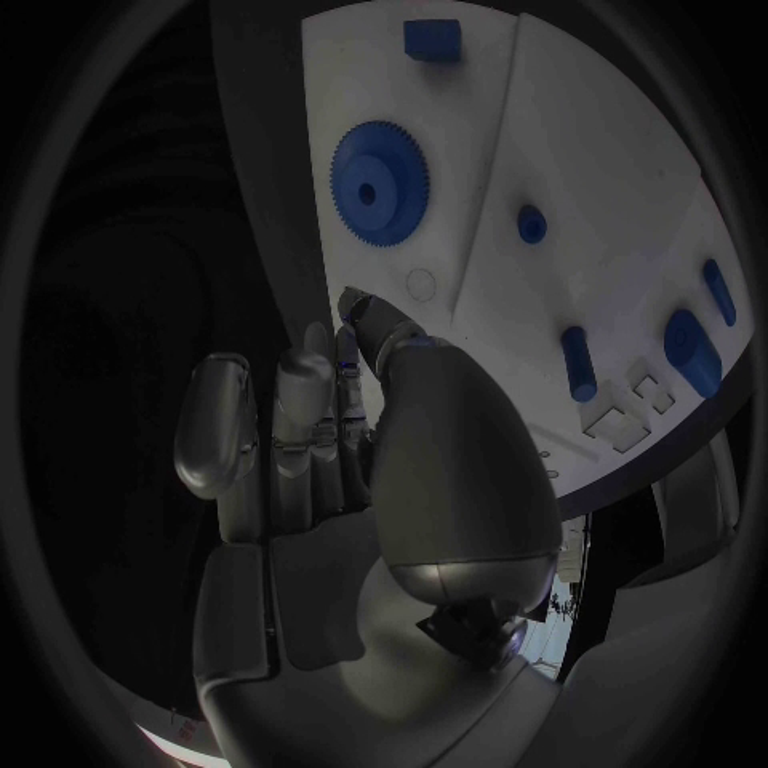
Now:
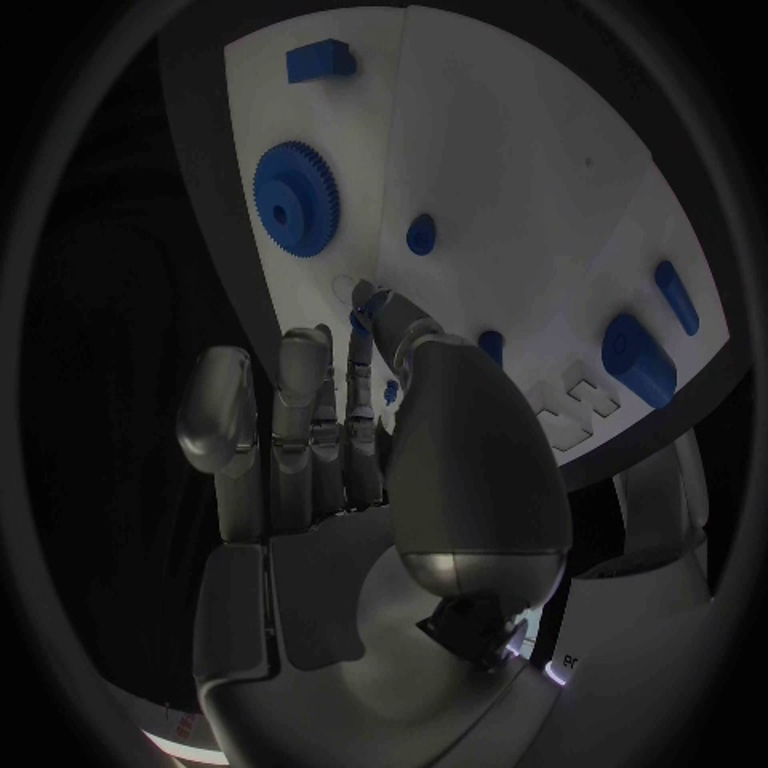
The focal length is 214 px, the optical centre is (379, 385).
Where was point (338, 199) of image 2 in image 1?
[430, 185]
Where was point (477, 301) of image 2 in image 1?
[566, 296]
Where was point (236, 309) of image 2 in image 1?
[283, 311]
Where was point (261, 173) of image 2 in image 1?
[344, 151]
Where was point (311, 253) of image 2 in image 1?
[392, 242]
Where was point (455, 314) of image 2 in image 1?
[544, 309]
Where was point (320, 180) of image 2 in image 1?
[418, 161]
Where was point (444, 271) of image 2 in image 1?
[539, 264]
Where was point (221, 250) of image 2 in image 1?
[274, 244]
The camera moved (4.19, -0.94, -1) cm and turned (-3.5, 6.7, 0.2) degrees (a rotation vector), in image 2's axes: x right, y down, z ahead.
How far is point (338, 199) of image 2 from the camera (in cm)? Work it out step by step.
Same point in image 1: (430, 185)
Lens distortion: too large to triangulate
Depth by eye ≈ 10.8 cm
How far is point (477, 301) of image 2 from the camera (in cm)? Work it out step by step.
Same point in image 1: (566, 296)
Lens distortion: too large to triangulate
Depth by eye ≈ 11.4 cm
